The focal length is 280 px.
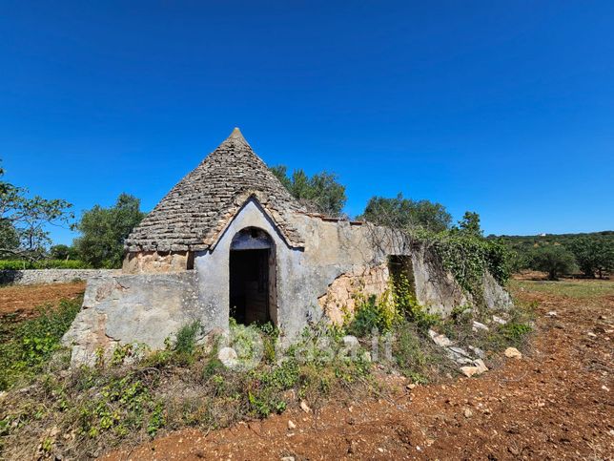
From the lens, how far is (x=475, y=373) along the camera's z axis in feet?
20.2

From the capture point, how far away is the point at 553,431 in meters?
4.25

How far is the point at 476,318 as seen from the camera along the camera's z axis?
9469 mm

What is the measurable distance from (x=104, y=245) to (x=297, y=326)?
88.2 feet

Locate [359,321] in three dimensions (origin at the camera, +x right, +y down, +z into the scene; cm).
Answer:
(143, 245, 748)

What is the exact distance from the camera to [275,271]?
267 inches

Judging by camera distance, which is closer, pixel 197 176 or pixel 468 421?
pixel 468 421

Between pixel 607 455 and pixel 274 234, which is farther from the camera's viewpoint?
pixel 274 234

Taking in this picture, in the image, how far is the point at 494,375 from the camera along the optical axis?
6.16m

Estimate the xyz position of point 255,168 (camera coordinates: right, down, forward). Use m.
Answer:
(-1.66, -1.98, 8.82)

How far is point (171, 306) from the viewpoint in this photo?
5.57 meters

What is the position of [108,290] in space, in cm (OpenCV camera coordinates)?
(-367, 111, 509)

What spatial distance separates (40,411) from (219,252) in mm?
3606

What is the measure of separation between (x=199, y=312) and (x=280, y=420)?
2642 millimetres

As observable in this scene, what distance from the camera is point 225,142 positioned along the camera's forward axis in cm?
955

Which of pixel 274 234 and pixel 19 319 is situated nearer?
pixel 274 234

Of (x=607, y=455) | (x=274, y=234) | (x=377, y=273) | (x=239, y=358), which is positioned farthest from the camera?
(x=377, y=273)

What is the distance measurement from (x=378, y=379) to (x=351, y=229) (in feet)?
12.6

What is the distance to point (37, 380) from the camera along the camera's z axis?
446cm

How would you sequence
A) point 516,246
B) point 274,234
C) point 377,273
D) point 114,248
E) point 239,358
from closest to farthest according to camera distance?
point 239,358, point 274,234, point 377,273, point 114,248, point 516,246

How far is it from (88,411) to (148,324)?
158 cm

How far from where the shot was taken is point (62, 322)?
20.0 ft

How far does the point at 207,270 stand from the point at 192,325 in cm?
115
